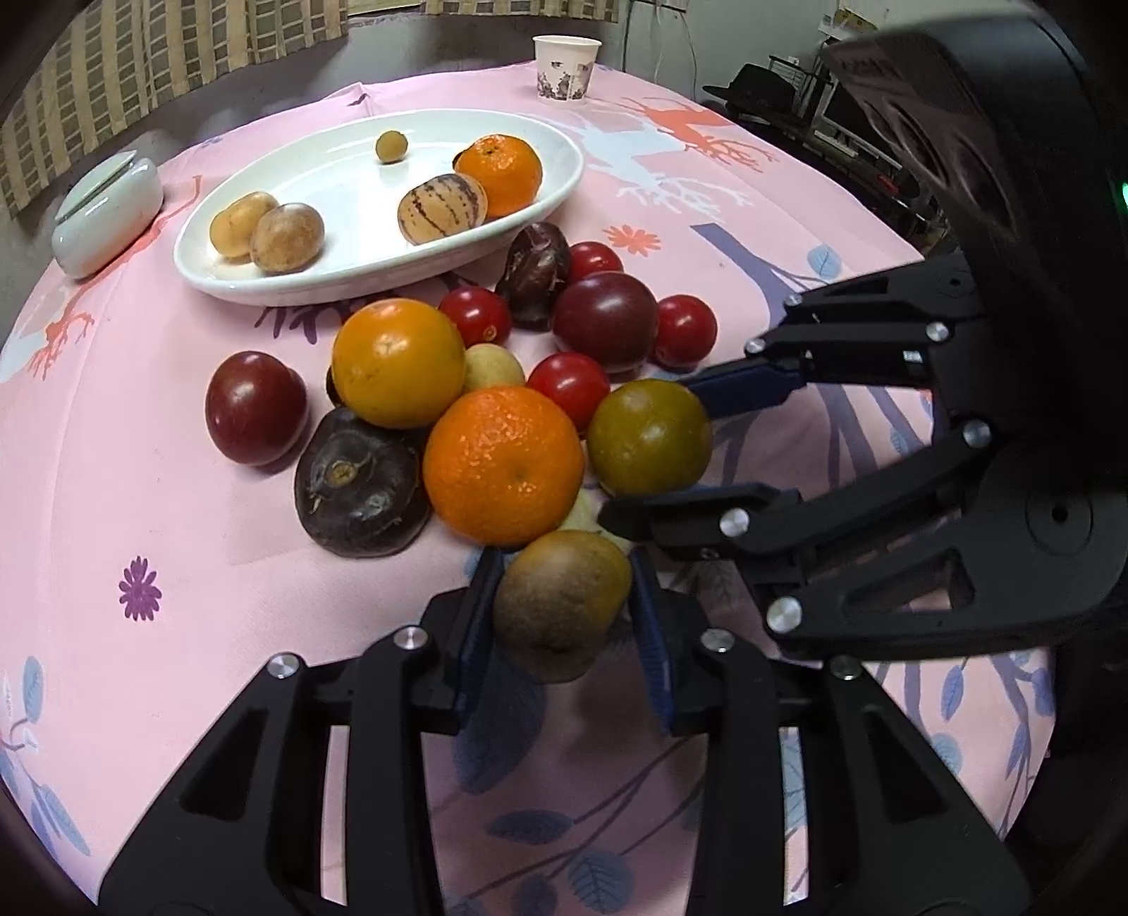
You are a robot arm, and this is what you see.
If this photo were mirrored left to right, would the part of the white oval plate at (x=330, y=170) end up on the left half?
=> No.
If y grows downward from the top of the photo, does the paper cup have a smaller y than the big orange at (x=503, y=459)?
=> Yes.
